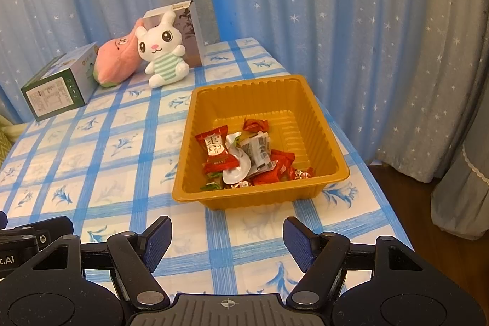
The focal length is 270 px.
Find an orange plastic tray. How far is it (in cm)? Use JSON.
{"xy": [284, 101], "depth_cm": 50.4}
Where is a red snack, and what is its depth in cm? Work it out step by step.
Position in the image: (250, 125)
Edge pixels: (242, 125), (268, 125)
Size in the image = 268 - 242 = 26 px
True size ≈ 4.7 cm
Distance from the camera = focal length · true size / size in the image = 270 · 4.7 / 26 = 48.8 cm
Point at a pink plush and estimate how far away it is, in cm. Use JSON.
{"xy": [119, 59], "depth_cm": 69.2}
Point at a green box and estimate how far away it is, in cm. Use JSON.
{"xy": [64, 86], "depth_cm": 64.6}
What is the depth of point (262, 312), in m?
0.05
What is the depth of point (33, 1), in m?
0.77
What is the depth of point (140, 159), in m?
0.48
